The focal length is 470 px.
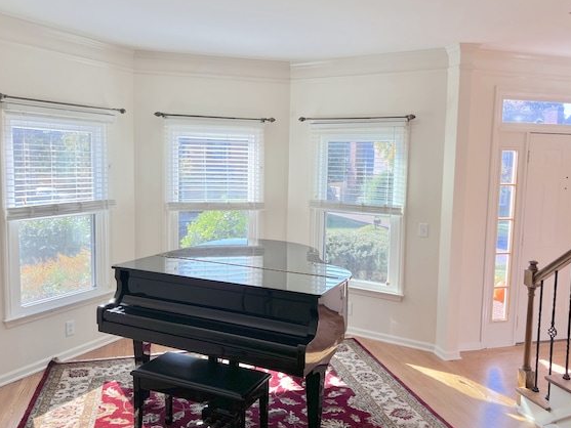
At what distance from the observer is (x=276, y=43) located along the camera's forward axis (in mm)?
3856

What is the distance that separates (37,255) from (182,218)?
131cm

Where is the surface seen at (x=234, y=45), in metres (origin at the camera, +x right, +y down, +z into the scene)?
(-0.43, -1.42, 3.96)

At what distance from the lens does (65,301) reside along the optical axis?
381 centimetres

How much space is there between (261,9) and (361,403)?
8.82 ft

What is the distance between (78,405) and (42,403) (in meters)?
0.25

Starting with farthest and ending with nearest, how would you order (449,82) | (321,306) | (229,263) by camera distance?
(449,82)
(229,263)
(321,306)

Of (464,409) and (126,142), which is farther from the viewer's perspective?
(126,142)

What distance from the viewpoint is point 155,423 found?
2.86 metres

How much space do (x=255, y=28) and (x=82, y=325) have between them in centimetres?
279

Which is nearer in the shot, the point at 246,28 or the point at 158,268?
the point at 158,268

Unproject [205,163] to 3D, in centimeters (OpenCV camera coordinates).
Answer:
(-76, -49, 450)

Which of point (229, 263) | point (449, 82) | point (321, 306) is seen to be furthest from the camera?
point (449, 82)

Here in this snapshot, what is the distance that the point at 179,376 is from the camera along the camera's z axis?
246cm

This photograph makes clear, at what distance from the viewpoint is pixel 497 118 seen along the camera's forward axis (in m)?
4.04

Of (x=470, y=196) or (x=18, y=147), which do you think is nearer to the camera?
(x=18, y=147)

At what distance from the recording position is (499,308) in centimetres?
430

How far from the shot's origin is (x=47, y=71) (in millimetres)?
3576

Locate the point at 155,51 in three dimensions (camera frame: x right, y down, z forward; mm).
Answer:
(-1181, -1475, 4264)

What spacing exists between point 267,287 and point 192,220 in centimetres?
222

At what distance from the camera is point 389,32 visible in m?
3.45

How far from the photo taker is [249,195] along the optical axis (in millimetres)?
4634

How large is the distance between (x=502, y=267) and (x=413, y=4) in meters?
2.56
